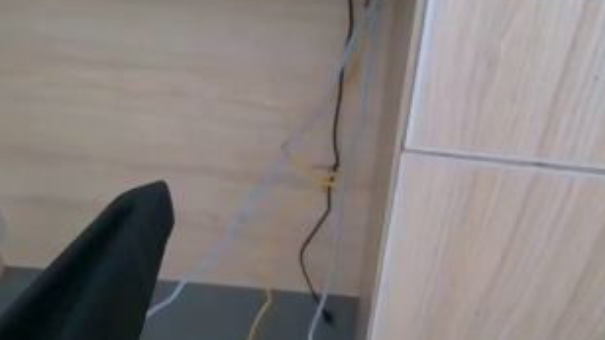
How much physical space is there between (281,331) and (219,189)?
31.8 centimetres

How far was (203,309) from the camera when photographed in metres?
1.356

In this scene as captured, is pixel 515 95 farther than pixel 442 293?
No

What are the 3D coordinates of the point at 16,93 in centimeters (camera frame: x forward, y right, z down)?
(115.2, -46.2, -12.2)

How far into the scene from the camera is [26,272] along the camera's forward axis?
1446 mm

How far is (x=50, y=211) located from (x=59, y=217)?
0.021 m

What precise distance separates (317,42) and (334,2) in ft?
0.226

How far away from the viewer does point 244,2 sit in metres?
0.972

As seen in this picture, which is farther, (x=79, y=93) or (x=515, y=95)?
(x=79, y=93)

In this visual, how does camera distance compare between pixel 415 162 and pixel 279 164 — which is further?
pixel 279 164

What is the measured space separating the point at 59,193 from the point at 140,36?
0.418 meters

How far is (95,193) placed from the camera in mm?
1284

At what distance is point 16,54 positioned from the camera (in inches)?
43.23

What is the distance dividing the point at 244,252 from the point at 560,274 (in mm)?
894

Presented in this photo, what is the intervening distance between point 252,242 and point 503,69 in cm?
96.9

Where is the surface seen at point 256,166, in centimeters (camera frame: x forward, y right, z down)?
(117.3, -7.6, -0.4)

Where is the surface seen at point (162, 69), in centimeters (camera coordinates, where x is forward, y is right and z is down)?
(107.3, -21.3, -15.3)

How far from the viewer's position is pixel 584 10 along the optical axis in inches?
14.02

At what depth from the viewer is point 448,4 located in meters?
0.368

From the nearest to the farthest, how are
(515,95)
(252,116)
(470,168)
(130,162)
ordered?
(515,95) → (470,168) → (252,116) → (130,162)

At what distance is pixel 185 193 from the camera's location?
124.4cm

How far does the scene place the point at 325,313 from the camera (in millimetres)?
1337

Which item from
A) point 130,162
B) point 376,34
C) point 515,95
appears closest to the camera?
point 515,95
